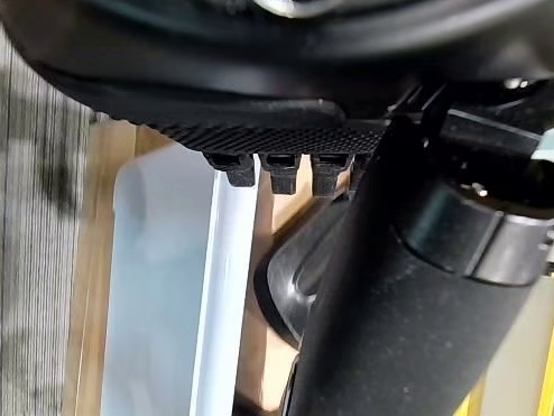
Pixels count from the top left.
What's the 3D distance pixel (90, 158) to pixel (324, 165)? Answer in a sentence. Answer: The segment joining pixel (90, 158) and pixel (324, 165) has a length of 56.5 cm.
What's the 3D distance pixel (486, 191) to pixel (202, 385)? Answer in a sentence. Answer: The segment joining pixel (486, 191) and pixel (202, 385) has a length of 27.5 cm.
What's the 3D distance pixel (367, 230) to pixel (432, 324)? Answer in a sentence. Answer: The segment joining pixel (367, 230) and pixel (432, 324) has a length of 2.2 cm.
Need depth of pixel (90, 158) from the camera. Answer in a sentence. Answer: Measured from the camera, pixel (90, 158) is 60.1 cm away.
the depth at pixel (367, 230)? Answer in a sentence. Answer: In camera coordinates, pixel (367, 230) has a depth of 6.7 cm.
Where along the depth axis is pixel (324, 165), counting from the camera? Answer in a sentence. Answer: Pixel (324, 165) sits 14.5 cm from the camera.
